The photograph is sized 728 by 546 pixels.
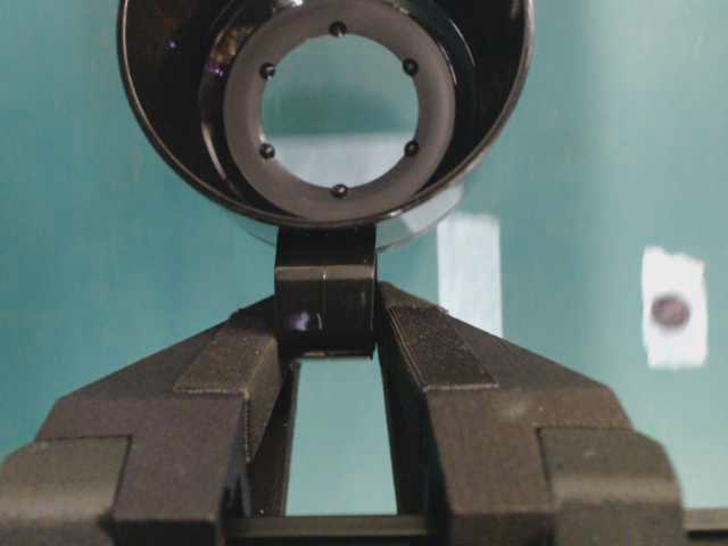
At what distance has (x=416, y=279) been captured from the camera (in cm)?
21.5

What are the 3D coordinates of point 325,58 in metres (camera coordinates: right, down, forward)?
(-0.007, -0.063, 0.217)

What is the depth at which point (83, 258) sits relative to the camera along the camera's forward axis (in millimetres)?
221

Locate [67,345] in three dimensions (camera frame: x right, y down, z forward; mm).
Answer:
(-87, 24, 221)

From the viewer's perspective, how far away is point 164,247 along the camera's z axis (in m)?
0.220

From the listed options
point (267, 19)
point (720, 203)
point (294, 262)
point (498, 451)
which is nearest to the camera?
point (498, 451)

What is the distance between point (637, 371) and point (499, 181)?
6.8 centimetres

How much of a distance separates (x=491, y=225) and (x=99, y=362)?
125 mm

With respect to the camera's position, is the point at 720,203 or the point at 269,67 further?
the point at 720,203

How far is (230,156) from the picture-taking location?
0.169 metres

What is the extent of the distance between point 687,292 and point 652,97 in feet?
0.190

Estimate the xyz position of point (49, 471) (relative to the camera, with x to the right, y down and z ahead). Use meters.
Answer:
(-0.032, 0.022, 0.077)

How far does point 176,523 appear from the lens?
7.1cm

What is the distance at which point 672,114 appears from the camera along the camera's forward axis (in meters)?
0.210

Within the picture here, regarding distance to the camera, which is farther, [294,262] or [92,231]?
[92,231]

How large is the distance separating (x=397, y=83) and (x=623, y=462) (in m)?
0.159

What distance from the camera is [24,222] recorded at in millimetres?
223

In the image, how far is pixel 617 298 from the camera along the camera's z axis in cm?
21.1

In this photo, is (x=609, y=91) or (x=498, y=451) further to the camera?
(x=609, y=91)

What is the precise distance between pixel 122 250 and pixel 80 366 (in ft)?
0.124

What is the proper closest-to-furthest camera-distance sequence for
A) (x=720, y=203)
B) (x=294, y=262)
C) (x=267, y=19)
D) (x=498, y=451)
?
1. (x=498, y=451)
2. (x=294, y=262)
3. (x=267, y=19)
4. (x=720, y=203)

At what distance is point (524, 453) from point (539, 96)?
0.514 ft

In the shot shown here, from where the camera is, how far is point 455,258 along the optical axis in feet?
0.702
